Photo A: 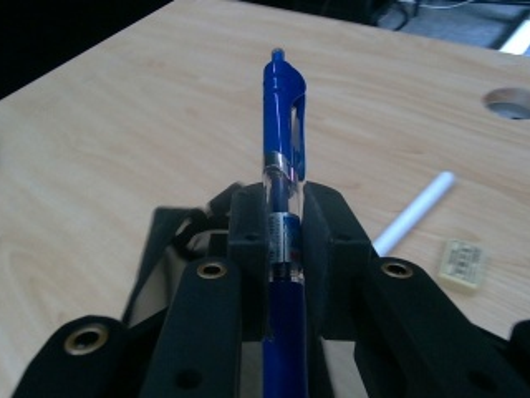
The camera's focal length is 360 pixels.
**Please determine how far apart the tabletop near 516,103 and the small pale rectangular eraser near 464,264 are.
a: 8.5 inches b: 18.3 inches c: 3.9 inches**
a

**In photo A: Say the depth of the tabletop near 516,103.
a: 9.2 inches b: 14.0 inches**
b

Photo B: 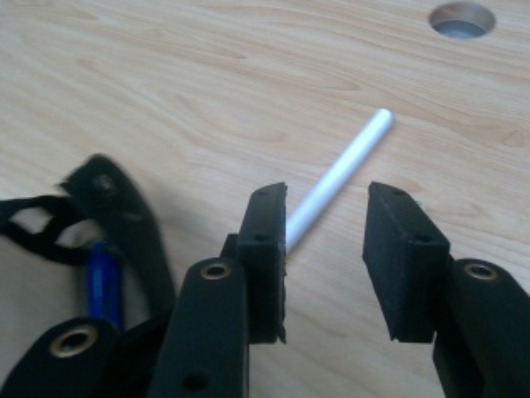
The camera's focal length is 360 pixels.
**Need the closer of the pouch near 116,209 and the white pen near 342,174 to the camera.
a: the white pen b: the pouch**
b

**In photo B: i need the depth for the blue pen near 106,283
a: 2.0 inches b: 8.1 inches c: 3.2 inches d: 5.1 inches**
b

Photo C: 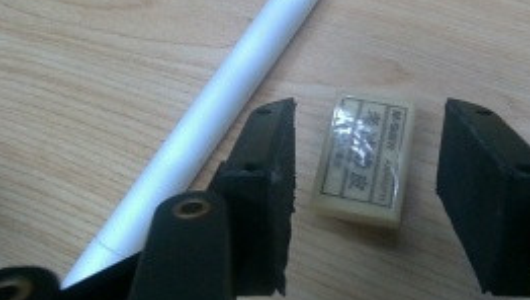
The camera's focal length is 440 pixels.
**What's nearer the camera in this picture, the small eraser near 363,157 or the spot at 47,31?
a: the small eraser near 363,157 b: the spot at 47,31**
a

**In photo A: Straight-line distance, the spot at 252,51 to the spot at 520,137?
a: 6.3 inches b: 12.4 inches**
b

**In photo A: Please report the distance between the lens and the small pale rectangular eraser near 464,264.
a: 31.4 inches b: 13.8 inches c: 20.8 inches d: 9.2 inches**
d

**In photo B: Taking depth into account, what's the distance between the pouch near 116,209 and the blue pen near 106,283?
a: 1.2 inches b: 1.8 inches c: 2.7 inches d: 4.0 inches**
c

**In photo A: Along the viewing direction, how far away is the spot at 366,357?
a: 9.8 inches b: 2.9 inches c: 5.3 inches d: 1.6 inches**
b

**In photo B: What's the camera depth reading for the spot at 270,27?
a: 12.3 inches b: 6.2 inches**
a

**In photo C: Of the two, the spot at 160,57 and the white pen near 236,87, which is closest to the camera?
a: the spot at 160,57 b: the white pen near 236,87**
b

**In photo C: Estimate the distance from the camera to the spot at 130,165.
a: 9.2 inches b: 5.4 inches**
b

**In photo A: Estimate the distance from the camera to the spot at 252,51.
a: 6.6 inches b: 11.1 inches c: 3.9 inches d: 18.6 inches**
d

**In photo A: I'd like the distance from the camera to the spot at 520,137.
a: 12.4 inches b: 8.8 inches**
a

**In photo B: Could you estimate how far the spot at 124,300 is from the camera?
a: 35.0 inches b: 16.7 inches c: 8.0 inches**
c

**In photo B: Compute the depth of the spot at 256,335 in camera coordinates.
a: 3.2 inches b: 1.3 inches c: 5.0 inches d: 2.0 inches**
a

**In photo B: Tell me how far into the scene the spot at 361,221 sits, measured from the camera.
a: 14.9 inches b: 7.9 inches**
b

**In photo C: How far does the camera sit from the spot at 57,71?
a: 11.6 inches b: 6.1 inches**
b

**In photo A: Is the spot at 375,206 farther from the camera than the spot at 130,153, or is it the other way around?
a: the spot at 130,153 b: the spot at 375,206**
a

